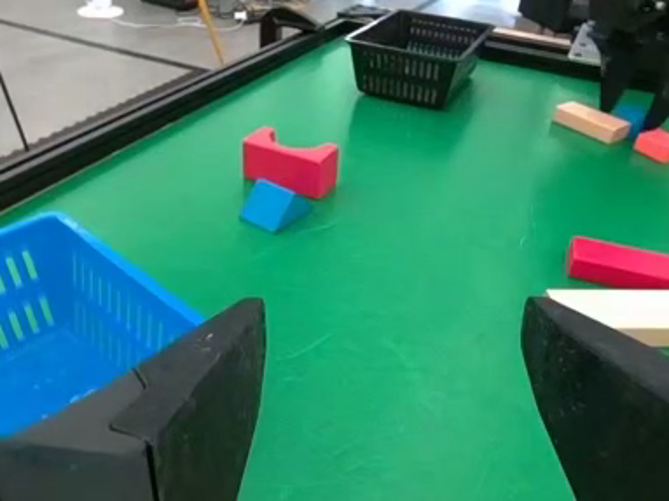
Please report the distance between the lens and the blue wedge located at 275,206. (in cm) 35.2 cm, roughly.
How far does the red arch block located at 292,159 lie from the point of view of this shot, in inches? About 14.7 in from the camera.
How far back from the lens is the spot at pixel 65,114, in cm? I'd say 246.1 cm.
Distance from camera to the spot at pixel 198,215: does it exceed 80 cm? No.
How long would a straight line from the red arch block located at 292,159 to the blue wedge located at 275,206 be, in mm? Looks like 41 mm.
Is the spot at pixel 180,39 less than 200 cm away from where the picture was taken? No.
